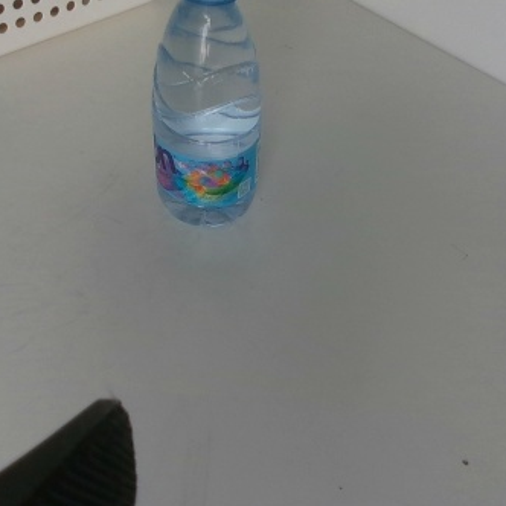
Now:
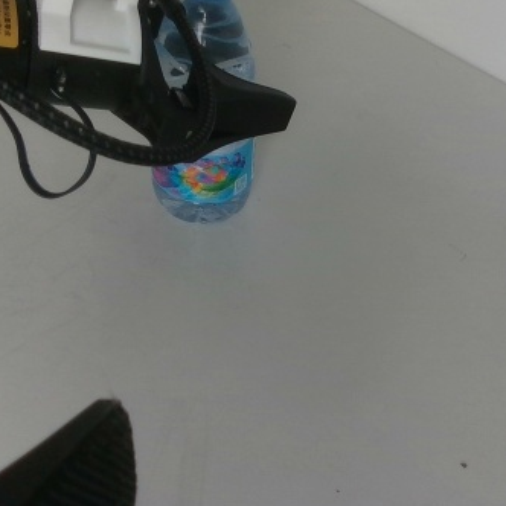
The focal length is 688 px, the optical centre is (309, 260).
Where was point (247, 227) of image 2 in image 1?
[249, 226]
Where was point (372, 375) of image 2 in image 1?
[374, 373]
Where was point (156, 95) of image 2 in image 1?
moved
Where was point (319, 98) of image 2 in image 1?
[322, 99]
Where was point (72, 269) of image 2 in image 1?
[74, 265]
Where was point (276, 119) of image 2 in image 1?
moved
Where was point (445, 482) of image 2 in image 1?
[447, 480]
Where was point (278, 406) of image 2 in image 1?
[279, 403]
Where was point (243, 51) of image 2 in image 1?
moved
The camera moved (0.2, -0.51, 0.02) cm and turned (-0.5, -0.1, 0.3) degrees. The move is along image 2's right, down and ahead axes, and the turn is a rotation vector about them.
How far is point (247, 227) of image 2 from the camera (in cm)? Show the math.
Same point in image 1: (249, 226)
Lens distortion: small
Without the rotation = (249, 226) rotated by (0.5, 0.1, -0.3) degrees = (250, 220)
Shift in y = 220 - 227 = -7 px, too small to triangulate
Depth ~ 46.7 cm
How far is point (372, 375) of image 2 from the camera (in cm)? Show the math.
Same point in image 1: (374, 373)
Lens distortion: small
Without the rotation = (374, 373) rotated by (0.5, 0.1, -0.3) degrees = (376, 367)
Shift in y = 367 - 375 = -8 px, too small to triangulate
Depth ~ 40.2 cm
